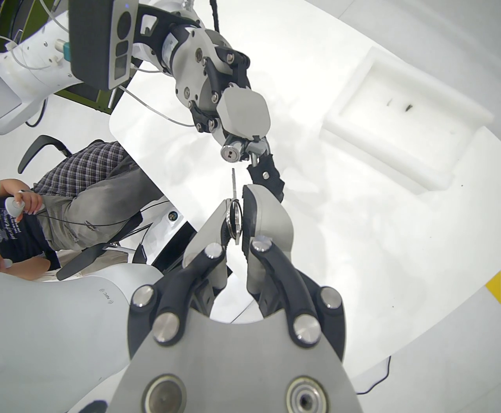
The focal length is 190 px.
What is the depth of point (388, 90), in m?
0.352
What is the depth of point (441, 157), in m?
0.330
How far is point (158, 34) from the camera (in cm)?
18.8
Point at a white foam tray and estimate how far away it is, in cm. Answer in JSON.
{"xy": [372, 154], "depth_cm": 37.5}
